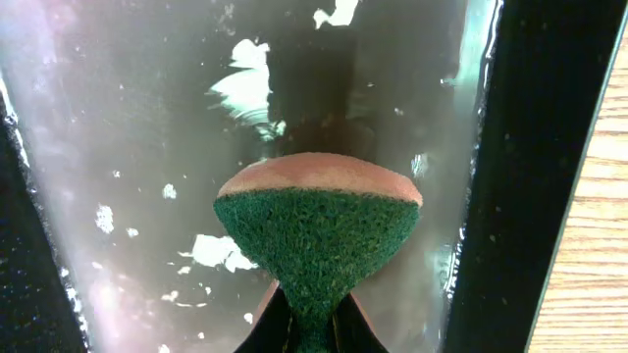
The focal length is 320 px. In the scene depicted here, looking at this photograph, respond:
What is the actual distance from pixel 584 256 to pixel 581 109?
100mm

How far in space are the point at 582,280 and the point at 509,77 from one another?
113 mm

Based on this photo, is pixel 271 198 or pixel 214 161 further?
pixel 214 161

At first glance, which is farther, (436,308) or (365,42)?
(436,308)

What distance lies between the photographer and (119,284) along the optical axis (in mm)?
143

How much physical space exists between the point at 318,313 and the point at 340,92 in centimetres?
7.4

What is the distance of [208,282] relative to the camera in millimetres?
143

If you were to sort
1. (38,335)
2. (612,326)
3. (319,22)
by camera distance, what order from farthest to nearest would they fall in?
1. (612,326)
2. (38,335)
3. (319,22)

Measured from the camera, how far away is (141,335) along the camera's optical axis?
0.504 ft

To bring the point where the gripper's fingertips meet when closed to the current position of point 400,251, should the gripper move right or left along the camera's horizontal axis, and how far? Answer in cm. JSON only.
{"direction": "right", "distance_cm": 3.9}

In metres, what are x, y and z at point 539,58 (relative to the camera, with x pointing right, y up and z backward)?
(0.067, 0.034, -0.092)

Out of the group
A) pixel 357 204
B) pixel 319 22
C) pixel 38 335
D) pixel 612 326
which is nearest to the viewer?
pixel 357 204

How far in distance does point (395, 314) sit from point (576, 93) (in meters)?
0.115

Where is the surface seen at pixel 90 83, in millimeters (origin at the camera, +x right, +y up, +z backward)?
(-78, 32, -112)

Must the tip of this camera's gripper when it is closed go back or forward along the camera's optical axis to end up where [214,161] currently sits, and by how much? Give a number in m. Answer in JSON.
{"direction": "forward", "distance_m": 0.028}

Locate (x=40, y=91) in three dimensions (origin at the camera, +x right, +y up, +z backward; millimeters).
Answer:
(-96, 30, -112)

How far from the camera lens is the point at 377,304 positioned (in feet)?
0.489

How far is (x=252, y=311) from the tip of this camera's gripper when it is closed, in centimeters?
6.7

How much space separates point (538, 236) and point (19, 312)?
18.6cm

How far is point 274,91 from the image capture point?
0.373 feet

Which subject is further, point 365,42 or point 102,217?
point 102,217

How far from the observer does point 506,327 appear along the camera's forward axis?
11.3 cm

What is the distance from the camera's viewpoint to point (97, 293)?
5.66 inches

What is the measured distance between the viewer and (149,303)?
147 millimetres

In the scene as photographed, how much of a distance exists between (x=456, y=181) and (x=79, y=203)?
152 mm

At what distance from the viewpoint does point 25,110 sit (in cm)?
11.4

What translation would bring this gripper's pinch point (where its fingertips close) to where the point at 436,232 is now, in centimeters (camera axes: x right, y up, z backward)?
(5.3, 1.0, -4.0)
